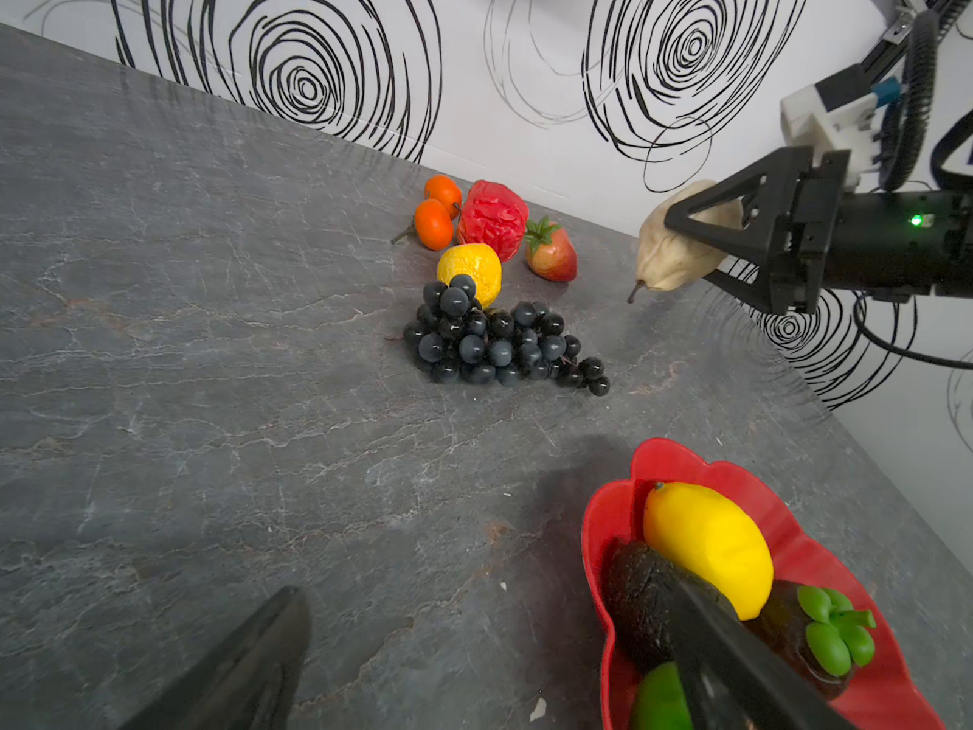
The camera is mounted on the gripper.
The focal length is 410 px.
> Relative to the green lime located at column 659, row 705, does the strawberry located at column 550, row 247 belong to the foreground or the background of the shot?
the background
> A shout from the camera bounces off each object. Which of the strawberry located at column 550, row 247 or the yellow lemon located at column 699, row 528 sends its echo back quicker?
the yellow lemon
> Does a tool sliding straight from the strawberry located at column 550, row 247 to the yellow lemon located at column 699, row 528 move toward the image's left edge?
no
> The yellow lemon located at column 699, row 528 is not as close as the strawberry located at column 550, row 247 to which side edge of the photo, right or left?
left
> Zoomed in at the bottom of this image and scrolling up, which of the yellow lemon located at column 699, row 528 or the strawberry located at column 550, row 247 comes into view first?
the yellow lemon
